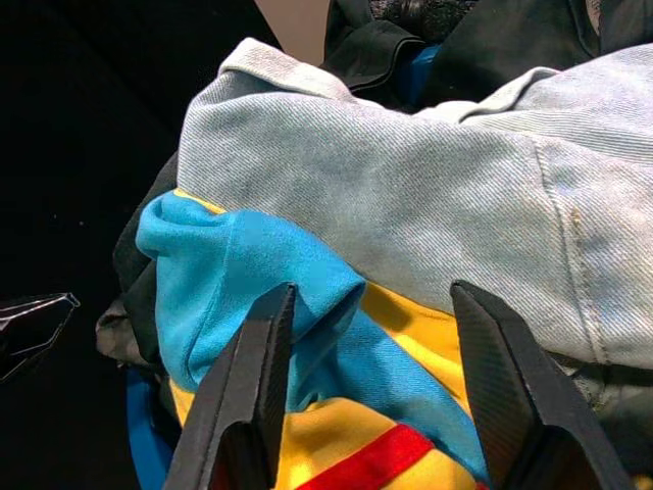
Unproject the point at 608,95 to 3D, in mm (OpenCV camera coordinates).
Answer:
(104, -52, 150)

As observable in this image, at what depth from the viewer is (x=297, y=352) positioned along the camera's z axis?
114 mm

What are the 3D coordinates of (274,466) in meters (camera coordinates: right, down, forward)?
(-0.009, 0.042, 0.076)

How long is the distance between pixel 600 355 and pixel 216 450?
0.103 metres

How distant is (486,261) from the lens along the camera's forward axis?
11.9 centimetres

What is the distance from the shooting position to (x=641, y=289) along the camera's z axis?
0.348 feet

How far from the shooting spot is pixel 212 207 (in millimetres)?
146

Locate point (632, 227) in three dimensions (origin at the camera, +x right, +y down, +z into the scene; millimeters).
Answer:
(81, -3, 108)

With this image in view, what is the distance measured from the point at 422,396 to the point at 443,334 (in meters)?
0.021

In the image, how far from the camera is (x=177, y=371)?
5.05 inches

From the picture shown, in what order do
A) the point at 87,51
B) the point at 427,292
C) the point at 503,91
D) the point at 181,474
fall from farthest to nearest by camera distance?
the point at 87,51
the point at 503,91
the point at 427,292
the point at 181,474

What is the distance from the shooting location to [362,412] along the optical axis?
0.114 meters

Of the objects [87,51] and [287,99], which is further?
[87,51]

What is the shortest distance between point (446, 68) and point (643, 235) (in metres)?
0.162

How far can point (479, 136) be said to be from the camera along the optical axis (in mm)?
119

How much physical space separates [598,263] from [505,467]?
0.207 ft

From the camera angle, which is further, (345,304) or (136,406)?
(136,406)

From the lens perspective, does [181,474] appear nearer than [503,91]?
Yes

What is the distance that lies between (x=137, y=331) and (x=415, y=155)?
135mm

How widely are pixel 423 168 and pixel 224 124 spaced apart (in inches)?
2.88

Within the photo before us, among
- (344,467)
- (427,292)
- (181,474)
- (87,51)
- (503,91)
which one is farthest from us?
(87,51)

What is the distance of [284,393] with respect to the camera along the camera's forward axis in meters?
0.087

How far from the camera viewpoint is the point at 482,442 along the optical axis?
87mm
